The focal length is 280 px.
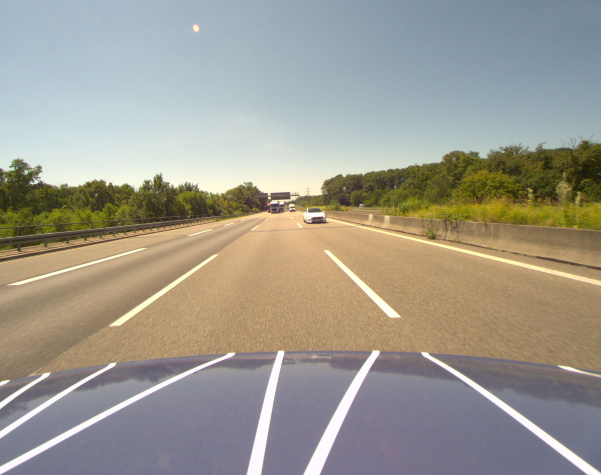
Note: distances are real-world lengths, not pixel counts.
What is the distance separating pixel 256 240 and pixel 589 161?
8231cm

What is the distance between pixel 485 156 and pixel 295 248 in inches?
3156

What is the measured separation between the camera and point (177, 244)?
13.9m

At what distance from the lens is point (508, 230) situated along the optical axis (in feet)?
28.2

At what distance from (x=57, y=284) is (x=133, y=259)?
11.1 feet

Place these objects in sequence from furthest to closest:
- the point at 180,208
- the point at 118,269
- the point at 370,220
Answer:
1. the point at 180,208
2. the point at 370,220
3. the point at 118,269

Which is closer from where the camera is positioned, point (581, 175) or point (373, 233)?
point (373, 233)

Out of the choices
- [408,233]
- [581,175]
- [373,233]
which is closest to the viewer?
[408,233]

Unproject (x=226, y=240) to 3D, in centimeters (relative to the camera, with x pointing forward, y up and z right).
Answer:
(1506, -15, -412)

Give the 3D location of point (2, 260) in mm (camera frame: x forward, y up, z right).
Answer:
(9832, -849, -11210)

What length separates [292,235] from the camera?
1619 centimetres

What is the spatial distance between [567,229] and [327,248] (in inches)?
256

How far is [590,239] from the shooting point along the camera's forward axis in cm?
652

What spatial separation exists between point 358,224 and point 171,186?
31.0 meters

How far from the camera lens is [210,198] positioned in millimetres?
59525

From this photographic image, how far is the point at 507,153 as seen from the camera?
70062mm

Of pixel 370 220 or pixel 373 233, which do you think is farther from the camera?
pixel 370 220

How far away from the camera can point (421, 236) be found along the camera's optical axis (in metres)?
13.0

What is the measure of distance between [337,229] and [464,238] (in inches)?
364

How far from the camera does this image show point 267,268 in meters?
7.80

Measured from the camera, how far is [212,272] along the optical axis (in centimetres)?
752

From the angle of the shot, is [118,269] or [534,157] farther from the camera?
[534,157]

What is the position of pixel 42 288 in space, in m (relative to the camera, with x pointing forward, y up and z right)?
(6.31, -1.19, -6.08)
